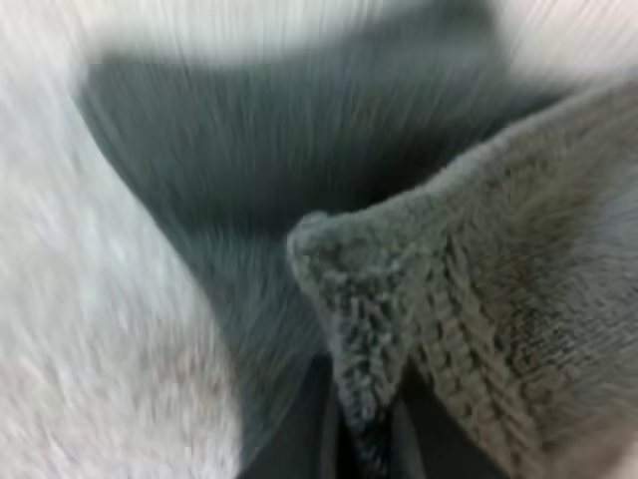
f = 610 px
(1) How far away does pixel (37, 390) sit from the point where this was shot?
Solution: 17.5 centimetres
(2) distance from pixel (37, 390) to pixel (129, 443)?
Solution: 3.0 centimetres
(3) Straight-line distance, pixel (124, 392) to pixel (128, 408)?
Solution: 0.5 centimetres
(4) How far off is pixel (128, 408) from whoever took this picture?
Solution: 17.5 centimetres
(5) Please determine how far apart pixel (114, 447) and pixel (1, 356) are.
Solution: 4.1 centimetres
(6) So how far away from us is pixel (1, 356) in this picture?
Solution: 17.5 centimetres
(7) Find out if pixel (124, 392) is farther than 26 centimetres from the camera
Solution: no
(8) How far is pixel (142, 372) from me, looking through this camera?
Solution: 17.5 centimetres
